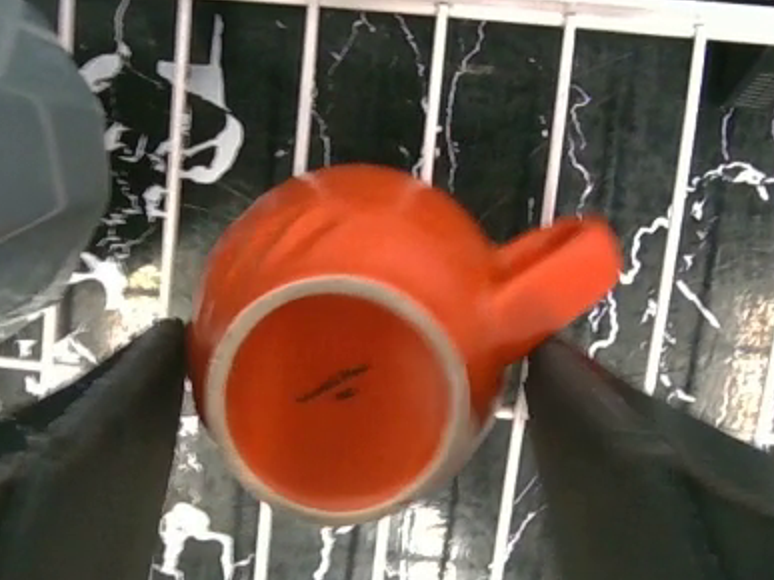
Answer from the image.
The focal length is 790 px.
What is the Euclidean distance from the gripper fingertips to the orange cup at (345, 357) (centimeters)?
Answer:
Distance is 2.1 cm.
